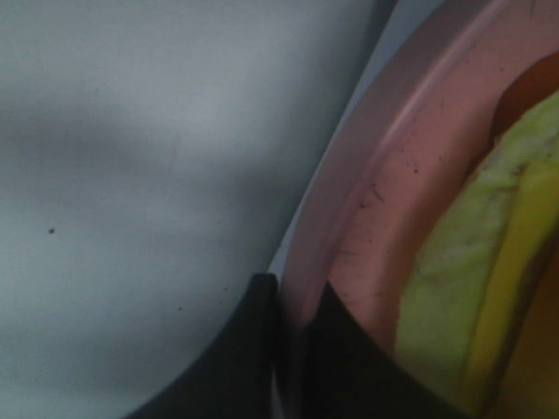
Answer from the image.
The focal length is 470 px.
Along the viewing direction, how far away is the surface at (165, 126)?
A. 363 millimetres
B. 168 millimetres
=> B
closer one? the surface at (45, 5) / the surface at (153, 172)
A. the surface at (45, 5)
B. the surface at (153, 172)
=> A
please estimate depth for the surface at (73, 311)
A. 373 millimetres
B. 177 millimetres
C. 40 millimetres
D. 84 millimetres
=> B
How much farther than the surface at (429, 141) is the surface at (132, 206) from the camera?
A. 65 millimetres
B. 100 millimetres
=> A
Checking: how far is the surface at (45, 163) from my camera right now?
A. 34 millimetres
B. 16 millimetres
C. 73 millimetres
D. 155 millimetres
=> D
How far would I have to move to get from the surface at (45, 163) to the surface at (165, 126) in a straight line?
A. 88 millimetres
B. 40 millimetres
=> B
